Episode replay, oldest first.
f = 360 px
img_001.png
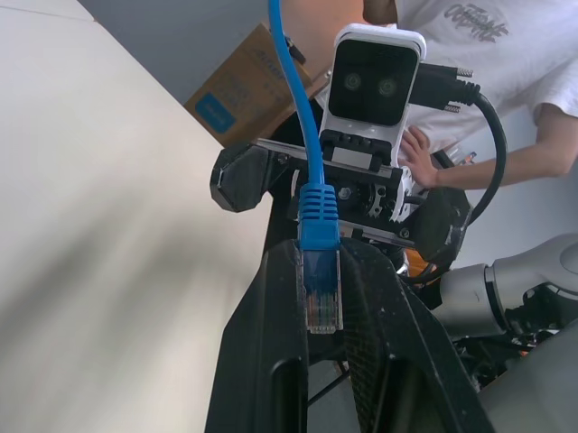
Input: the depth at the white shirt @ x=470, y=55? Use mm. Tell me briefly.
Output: 788 millimeters or so.
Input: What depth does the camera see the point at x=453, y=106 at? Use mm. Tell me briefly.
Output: It's about 174 millimeters away.
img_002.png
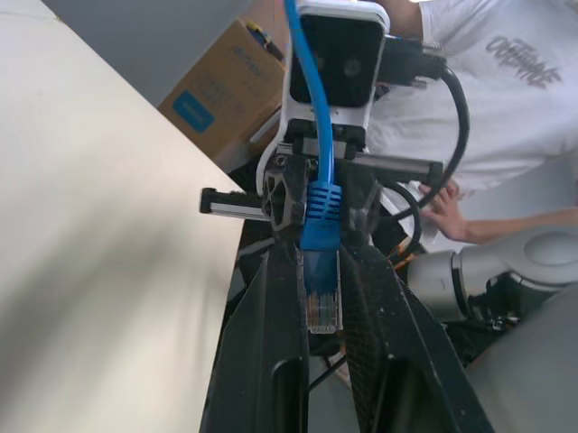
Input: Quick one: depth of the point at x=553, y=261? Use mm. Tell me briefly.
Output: It's 258 millimeters away.
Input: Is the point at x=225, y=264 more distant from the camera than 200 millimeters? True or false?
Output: true
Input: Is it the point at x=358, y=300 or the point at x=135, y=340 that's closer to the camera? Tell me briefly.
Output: The point at x=358, y=300, I think.
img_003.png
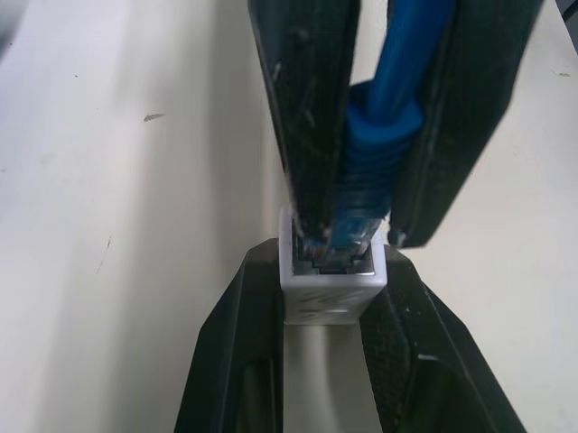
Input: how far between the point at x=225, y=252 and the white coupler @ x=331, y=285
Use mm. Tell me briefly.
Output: Around 49 millimeters, point to point.
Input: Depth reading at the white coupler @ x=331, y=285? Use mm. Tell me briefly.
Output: Depth: 69 millimeters.
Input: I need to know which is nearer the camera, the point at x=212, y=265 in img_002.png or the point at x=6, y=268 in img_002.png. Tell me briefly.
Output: The point at x=6, y=268 in img_002.png, I think.
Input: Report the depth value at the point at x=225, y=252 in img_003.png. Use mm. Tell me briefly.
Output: Looks like 110 millimeters.
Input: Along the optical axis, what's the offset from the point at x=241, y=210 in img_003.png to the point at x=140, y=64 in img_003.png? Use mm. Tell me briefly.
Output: I'd say 30 millimeters.
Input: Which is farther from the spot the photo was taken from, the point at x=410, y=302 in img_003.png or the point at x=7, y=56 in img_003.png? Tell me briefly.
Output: The point at x=7, y=56 in img_003.png, it's more distant.
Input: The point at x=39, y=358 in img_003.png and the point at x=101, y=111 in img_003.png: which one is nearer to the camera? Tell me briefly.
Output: The point at x=39, y=358 in img_003.png is closest.
